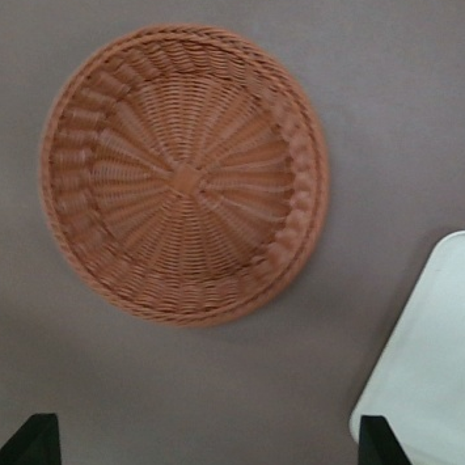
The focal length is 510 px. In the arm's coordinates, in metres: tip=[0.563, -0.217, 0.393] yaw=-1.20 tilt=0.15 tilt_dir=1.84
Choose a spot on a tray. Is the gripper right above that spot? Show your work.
Tray: pixel (459, 330)
Going straight down, the gripper lands at: (287, 261)
Gap right in the image ≈ 0.178 m
Gap up in the image ≈ -0.081 m
Image right, in the arm's axes = (cos(yaw), sin(yaw)) = (cos(-1.20), sin(-1.20)) = (0.362, -0.932)
Image up, in the arm's axes = (-sin(yaw), cos(yaw)) = (0.932, 0.362)
Move = gap right × image right + gap up × image up = 0.178 × (0.362, -0.932) + (-0.081) × (0.932, 0.362) = (-0.011, -0.195) m
Target = tip + move = (0.563, -0.217) + (-0.011, -0.195) = (0.552, -0.412) m
Distance to move = √((-0.011)² + (-0.195)²) = 0.195 m
Lined up (within 0.02 m)? 0.195 ≥ 0.02, so no
